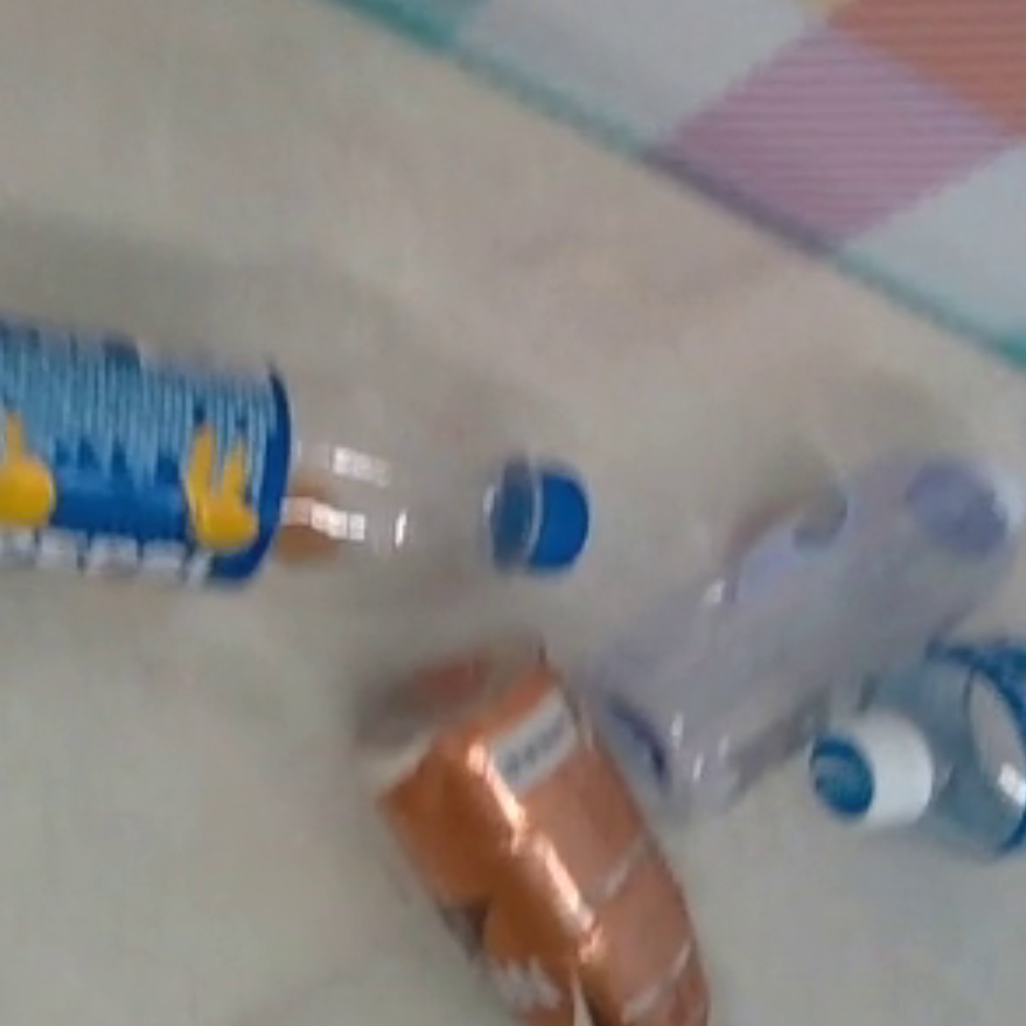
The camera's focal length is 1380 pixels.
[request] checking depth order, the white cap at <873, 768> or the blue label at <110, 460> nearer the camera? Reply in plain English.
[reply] Looking at the white cap at <873, 768> and the blue label at <110, 460>, what sits nearer the lens is the blue label.
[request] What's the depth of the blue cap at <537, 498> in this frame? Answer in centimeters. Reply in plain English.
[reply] The depth of the blue cap at <537, 498> is 36.7 centimeters.
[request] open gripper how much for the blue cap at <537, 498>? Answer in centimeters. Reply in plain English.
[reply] The span of the blue cap at <537, 498> from edge to edge is 2.8 centimeters.
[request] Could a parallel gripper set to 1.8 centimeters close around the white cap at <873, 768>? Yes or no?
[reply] No
